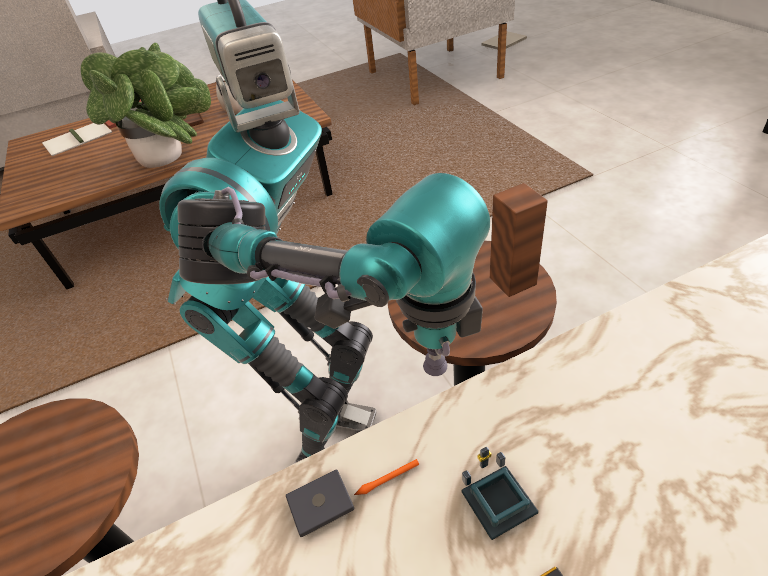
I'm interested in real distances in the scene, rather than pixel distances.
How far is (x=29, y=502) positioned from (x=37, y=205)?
1.716m

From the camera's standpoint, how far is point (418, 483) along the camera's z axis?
64.4 cm

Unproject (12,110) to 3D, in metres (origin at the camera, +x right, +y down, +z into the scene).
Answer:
(-2.226, -1.064, 3.112)

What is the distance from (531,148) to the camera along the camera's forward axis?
291.3 cm

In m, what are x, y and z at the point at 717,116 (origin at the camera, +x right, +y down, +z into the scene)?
(1.905, -0.980, 2.967)

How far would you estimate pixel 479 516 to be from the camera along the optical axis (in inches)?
23.57

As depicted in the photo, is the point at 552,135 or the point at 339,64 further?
the point at 339,64

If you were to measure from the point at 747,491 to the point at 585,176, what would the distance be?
230.3 centimetres

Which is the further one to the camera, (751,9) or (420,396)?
(751,9)

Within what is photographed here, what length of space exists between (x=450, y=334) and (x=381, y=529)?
28.5 centimetres

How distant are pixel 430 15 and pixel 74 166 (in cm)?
213.2

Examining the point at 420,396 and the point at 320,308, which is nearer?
the point at 320,308

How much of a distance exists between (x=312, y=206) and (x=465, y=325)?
2356 millimetres

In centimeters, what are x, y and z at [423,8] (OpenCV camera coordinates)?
(23.3, -164.5, 305.7)

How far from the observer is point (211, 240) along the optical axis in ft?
1.699

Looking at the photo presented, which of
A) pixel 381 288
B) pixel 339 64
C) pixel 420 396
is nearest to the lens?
pixel 381 288

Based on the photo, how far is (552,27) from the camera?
4.234 meters

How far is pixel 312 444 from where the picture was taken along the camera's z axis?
1.486 metres

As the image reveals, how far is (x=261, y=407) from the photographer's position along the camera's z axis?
1.878 meters

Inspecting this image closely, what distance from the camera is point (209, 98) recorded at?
7.607ft

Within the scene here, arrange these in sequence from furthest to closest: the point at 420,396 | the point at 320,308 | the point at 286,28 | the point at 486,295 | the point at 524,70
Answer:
1. the point at 286,28
2. the point at 524,70
3. the point at 420,396
4. the point at 486,295
5. the point at 320,308

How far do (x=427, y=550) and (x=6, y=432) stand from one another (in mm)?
869

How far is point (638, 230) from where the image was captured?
2.342 meters
